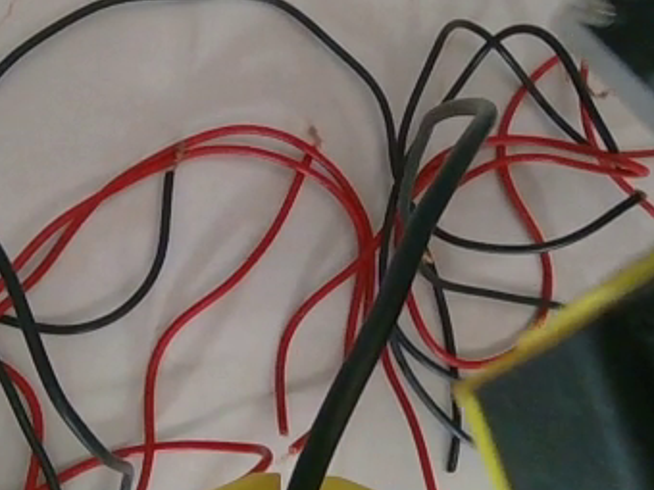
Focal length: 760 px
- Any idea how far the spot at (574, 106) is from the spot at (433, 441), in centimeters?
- ~15.1 cm
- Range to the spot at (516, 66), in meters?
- ~0.311 m
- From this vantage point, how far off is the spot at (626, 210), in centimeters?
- ~32.1 cm
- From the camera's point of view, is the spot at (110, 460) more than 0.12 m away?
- Yes
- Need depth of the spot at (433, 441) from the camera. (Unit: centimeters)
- ~28.2 cm
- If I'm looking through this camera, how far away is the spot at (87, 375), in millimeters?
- ~246 mm
